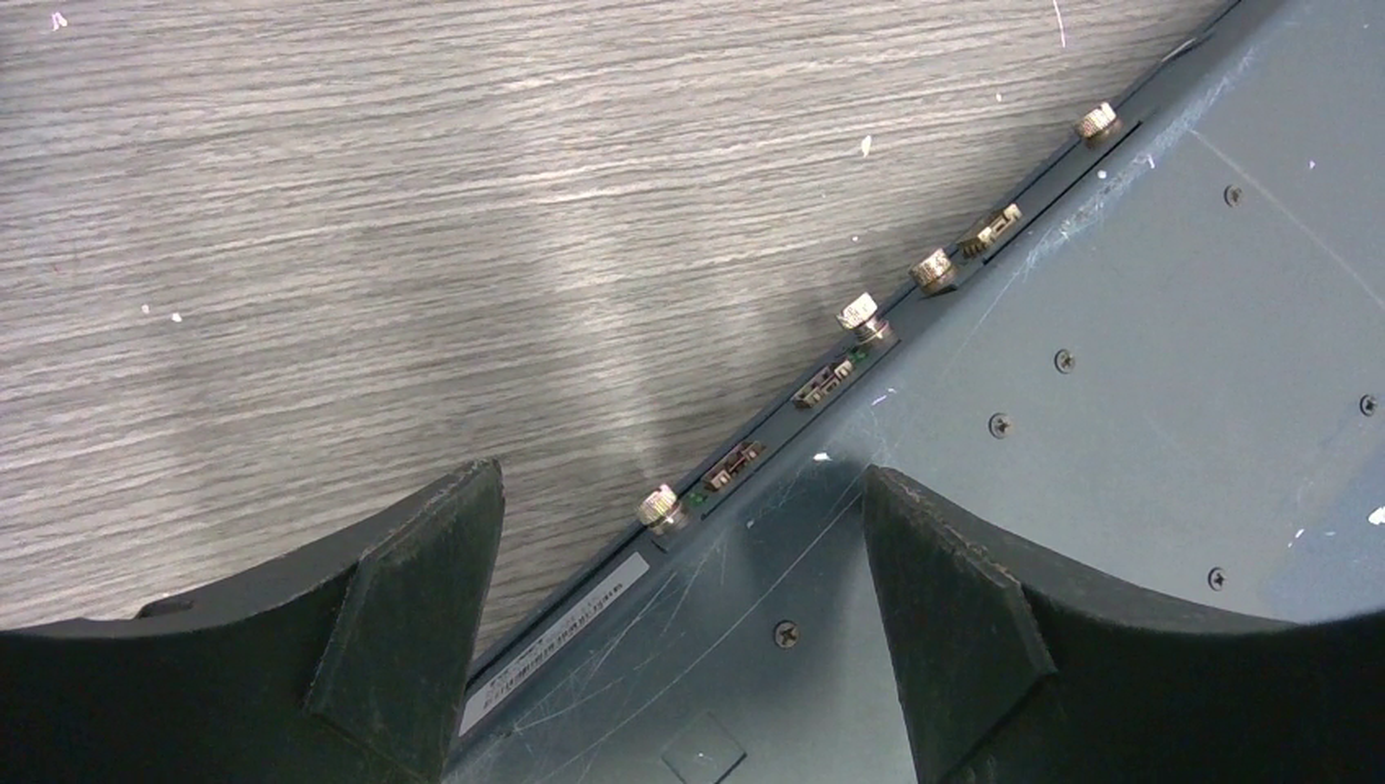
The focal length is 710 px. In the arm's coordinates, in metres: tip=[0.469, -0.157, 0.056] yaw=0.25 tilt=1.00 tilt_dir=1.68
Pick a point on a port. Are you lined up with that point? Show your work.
Port: pixel (747, 449)
Spot straight below the gripper: (652, 479)
Gap right in the picture: about 0.018 m
Gap up in the picture: about 0.008 m
Picture right, in the arm's axes = (cos(yaw), sin(yaw)) = (cos(0.25), sin(0.25)) = (0.969, 0.247)
Picture up, in the arm's axes = (-sin(yaw), cos(yaw)) = (-0.247, 0.969)
Move = gap right * picture right + gap up * picture up = 0.018 * (0.969, 0.247) + 0.008 * (-0.247, 0.969) = (0.015, 0.012) m
Goal = tip + move = (0.469, -0.157) + (0.015, 0.012) = (0.484, -0.145) m
Distance to move = sqrt(0.015^2 + 0.012^2) = 0.019 m
Lined up (within 0.02 m)? 0.019 < 0.02, so yes
